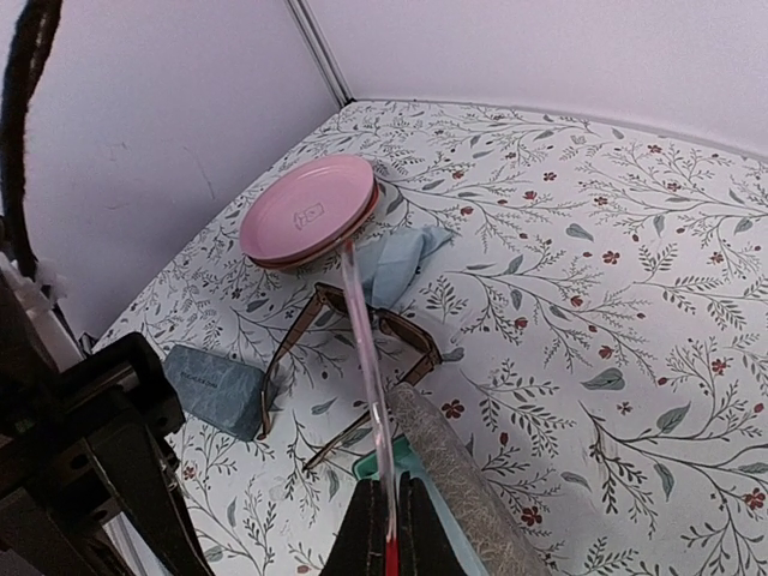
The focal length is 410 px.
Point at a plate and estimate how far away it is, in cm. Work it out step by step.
Position in the image: (303, 213)
Endpoints: (245, 253), (370, 164)
Apparent size = sqrt((370 - 245)^2 + (253 - 164)^2) = 153 px
Actual size: about 19.6 cm
Depth = focal length * actual size / apparent size = 410 * 19.6 / 153 = 52.5 cm
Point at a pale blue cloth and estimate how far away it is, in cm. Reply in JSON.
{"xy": [388, 261], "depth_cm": 41.9}
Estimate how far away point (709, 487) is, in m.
0.19
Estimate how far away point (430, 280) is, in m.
0.40
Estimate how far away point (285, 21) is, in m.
0.70
